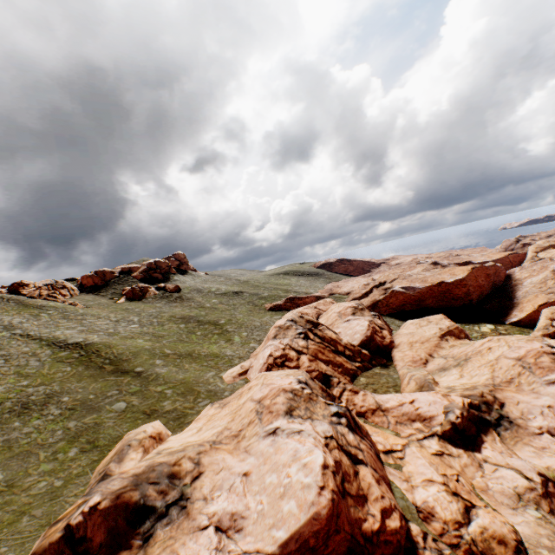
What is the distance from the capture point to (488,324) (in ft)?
176

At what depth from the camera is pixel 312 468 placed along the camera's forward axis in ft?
47.5

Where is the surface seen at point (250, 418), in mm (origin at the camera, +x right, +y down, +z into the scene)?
(-2075, 10704, 21078)

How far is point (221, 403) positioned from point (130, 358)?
49.9 feet

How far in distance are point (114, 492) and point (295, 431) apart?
10.7 meters

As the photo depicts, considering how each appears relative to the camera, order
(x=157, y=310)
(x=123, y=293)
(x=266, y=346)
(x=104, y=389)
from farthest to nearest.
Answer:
1. (x=123, y=293)
2. (x=157, y=310)
3. (x=266, y=346)
4. (x=104, y=389)

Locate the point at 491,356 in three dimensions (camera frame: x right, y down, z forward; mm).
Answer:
(24746, 9186, 32125)

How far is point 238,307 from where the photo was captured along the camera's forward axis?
210 feet

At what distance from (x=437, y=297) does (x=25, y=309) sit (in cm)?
7959

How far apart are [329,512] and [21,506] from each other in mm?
18791

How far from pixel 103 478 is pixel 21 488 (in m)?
5.91

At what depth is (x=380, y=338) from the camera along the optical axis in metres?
42.8

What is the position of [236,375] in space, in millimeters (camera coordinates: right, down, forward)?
(-5112, 12107, 34438)

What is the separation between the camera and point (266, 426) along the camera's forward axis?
19484 millimetres

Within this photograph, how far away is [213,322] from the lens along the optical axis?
5294 cm

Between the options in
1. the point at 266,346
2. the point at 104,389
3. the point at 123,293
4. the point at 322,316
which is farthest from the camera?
the point at 123,293

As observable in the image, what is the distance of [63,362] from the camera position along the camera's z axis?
3306 centimetres

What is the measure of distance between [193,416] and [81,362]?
17.1 m

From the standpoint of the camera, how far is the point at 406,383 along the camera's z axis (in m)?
32.0

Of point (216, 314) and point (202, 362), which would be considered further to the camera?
point (216, 314)

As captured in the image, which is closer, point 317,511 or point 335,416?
point 317,511

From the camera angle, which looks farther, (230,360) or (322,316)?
(322,316)

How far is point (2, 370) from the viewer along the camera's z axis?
29.9 meters
